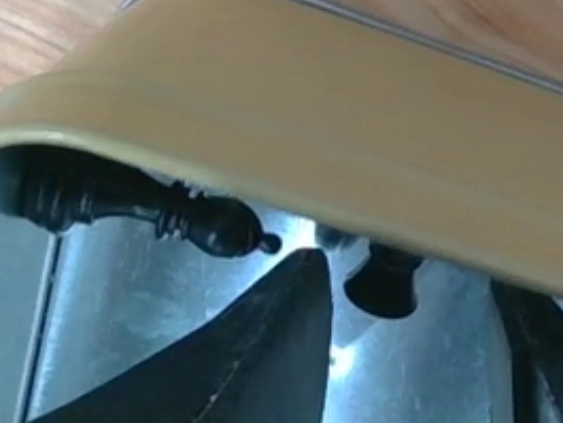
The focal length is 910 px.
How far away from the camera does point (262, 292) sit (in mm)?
125

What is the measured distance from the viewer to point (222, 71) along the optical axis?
108 millimetres

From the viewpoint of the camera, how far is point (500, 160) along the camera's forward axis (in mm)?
109

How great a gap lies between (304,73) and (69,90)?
30 millimetres

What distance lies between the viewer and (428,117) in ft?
0.374

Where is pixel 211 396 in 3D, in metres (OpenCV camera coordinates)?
(-0.006, 0.017, 0.090)

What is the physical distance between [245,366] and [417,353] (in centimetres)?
7.7

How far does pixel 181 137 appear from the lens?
0.307 ft

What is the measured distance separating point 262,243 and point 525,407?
0.079 meters

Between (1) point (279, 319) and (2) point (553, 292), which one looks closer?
(2) point (553, 292)

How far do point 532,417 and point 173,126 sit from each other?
0.045 metres

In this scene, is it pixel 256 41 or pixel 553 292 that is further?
pixel 256 41

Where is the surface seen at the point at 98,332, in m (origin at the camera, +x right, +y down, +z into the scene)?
(-0.033, 0.022, 0.178)

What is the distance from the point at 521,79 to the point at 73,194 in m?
0.069

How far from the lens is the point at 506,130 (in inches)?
4.65

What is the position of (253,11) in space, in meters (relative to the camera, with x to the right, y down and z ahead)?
(-0.004, -0.029, 0.132)

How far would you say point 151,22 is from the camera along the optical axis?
12.0cm

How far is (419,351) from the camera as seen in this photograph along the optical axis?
16.8 centimetres

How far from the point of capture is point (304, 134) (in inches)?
3.93

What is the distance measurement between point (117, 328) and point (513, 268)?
10.2cm
